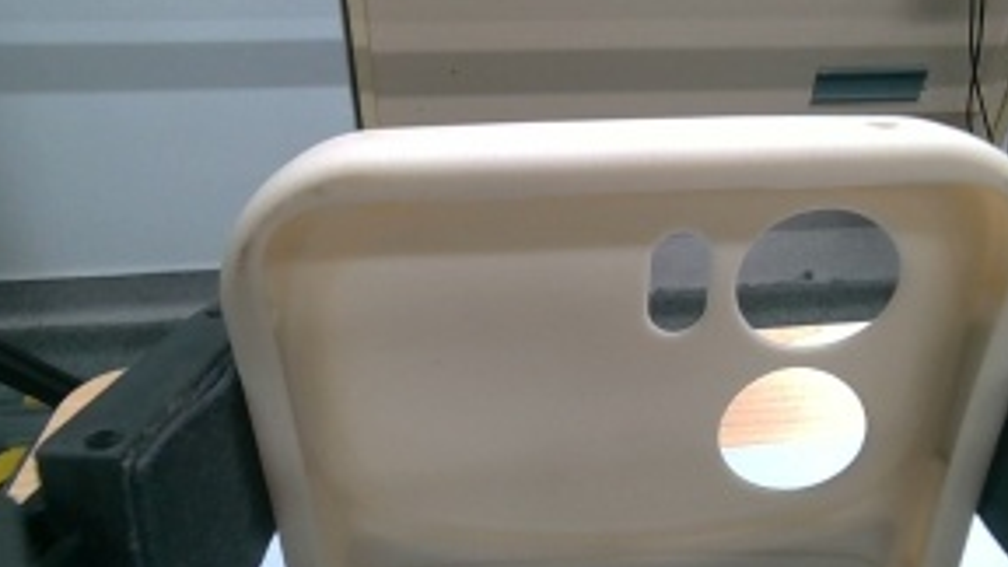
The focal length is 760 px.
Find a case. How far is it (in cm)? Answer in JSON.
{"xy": [540, 551], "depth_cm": 8.8}
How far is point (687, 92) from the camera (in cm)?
136.9
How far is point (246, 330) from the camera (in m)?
0.07
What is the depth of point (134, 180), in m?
1.28
